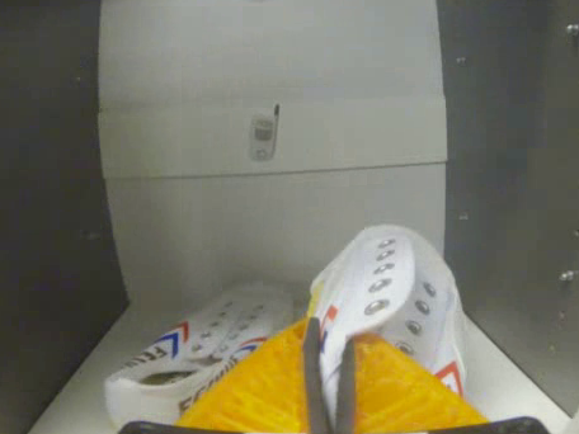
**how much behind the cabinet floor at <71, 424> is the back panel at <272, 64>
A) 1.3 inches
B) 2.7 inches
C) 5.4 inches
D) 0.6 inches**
C

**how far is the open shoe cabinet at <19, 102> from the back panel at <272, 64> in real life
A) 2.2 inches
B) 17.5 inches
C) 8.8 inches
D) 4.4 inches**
C

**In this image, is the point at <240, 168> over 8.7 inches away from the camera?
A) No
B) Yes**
B

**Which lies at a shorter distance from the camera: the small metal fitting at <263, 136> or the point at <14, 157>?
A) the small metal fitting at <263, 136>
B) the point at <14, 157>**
B

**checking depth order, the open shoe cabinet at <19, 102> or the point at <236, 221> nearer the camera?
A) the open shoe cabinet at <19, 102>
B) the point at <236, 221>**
A

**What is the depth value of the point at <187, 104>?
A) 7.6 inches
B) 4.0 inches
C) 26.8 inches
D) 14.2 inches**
D

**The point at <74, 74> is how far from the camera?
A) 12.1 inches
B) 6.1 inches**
A

